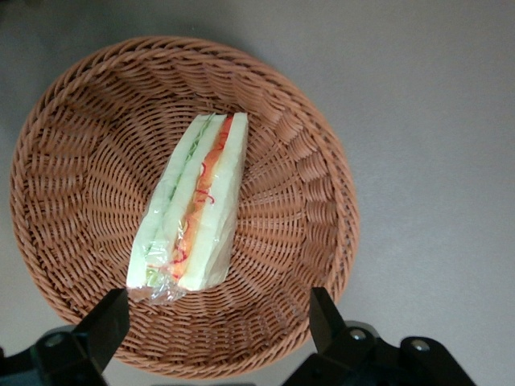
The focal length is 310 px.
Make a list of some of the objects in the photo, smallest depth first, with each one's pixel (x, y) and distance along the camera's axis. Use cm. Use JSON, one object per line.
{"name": "wrapped sandwich", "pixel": [183, 242], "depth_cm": 19.0}
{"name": "brown wicker basket", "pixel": [89, 157], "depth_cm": 29.3}

